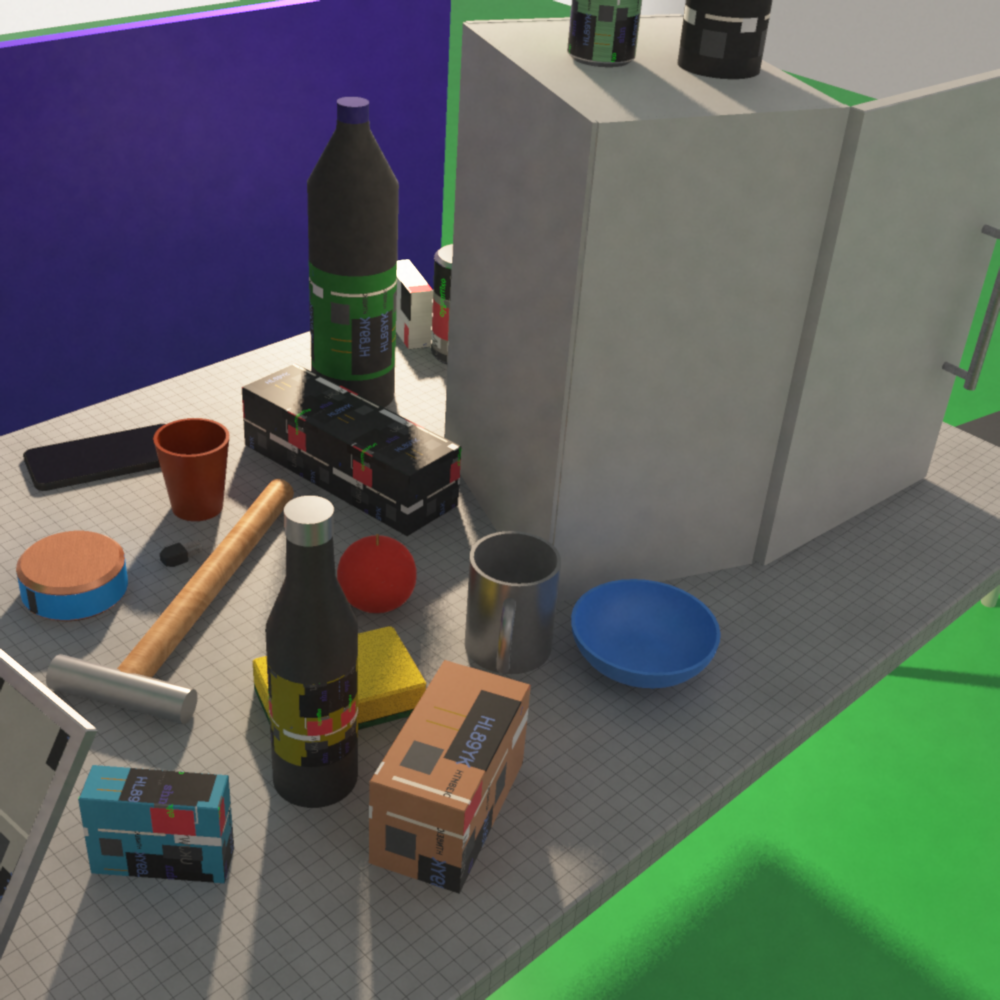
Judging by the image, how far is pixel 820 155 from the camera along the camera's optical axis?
0.945m

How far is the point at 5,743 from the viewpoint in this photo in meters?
0.732

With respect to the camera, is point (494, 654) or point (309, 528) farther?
point (494, 654)

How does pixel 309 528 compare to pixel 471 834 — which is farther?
pixel 471 834

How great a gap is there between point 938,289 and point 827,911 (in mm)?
1096

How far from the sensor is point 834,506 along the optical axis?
119.4cm

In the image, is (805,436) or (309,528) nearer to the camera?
(309,528)

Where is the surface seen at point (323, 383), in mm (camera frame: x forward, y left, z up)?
(1251, 171, 113)

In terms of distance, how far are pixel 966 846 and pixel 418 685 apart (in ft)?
4.492

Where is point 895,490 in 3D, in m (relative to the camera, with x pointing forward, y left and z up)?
(1.267, -0.389, 0.009)

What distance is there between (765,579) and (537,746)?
0.303m

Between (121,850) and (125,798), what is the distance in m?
0.046

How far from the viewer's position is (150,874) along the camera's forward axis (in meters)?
0.833

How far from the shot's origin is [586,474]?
1032 mm

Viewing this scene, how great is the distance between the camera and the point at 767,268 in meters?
0.985

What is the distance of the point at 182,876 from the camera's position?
0.832 meters

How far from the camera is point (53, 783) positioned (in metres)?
0.709
